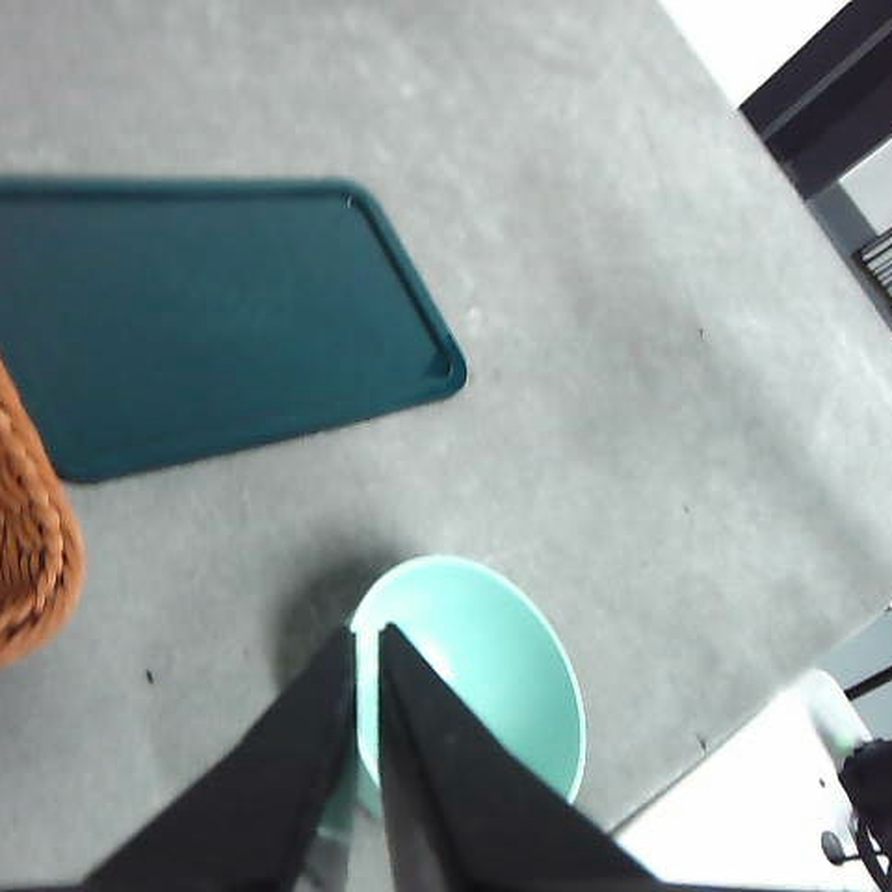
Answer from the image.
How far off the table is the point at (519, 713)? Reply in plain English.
Relative to the table, the height of the point at (519, 713) is 2.9 cm.
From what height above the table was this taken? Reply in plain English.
The camera is 33.2 cm above the table.
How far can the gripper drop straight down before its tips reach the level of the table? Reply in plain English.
To bring its tips level with the table, the hand must descend 22.9 cm.
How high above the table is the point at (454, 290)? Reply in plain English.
The point at (454, 290) is 0.0 cm above the table.
